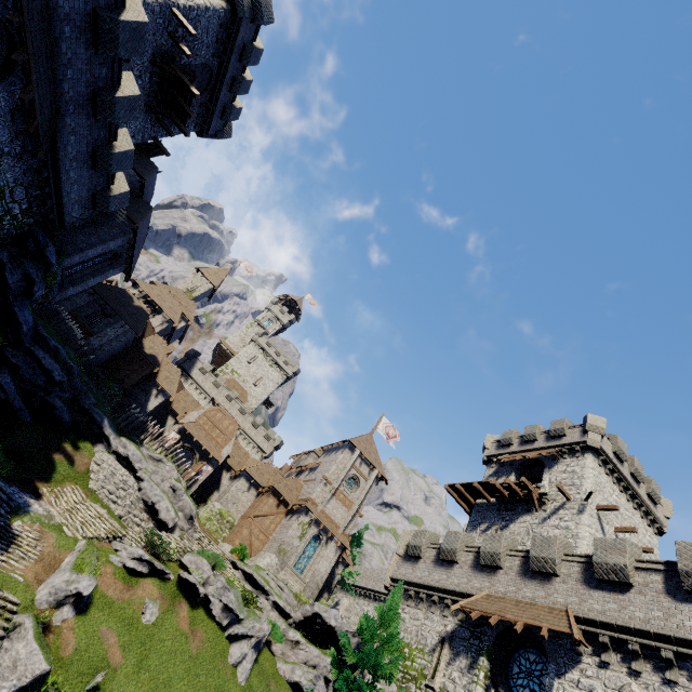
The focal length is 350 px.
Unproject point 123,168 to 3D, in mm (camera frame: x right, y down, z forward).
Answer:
(-11579, -9269, 18031)

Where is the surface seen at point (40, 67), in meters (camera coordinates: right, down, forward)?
(-10.31, -9.40, 11.68)

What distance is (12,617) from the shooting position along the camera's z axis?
14.1m

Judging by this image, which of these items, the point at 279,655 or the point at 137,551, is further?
the point at 279,655

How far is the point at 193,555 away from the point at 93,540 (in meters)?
6.07

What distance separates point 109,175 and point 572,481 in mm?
36876

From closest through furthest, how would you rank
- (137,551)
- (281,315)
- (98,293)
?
(137,551) → (98,293) → (281,315)

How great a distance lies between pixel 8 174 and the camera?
1490 centimetres

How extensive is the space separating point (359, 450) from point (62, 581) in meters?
29.2

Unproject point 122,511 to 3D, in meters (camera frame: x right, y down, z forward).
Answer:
(-16.48, 12.25, 25.53)

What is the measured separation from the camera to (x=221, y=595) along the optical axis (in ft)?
74.0

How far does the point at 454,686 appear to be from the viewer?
16234mm

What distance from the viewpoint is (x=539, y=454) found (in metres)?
31.2

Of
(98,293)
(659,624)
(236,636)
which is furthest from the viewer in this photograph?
(98,293)

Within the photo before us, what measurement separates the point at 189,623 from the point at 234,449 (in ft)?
77.0

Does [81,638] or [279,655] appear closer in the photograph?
[81,638]

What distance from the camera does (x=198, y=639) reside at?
20.4m

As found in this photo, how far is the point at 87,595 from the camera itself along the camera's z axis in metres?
16.2

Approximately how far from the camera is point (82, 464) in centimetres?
2469

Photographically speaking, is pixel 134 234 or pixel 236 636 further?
pixel 134 234

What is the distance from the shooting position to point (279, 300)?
77875 mm

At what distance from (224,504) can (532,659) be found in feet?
99.6

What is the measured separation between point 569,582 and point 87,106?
29.8 meters
